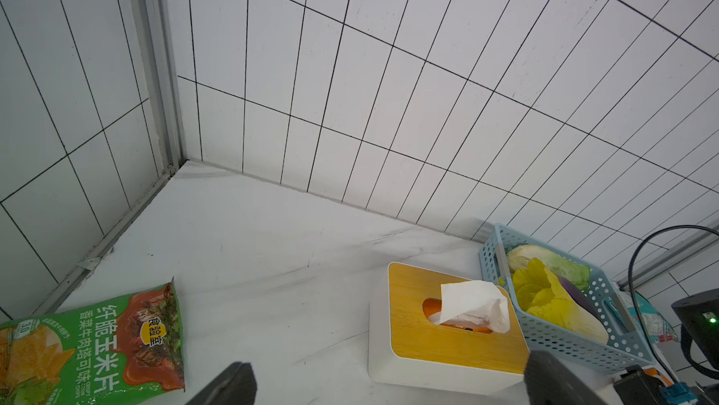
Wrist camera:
> If you cut the photo in half but wanted to keep the green snack bag at (77,364), which half would you keep, left or right?
A. right B. left
B. left
> Which way should the gripper move sideways to back away from the slotted yellow wooden lid, left or right, from the camera's view?
A. left B. right
A. left
> Suppose the lens faces south horizontally: is the green snack bag at (77,364) more to the east or west of the image centre?
A. east B. west
A. east
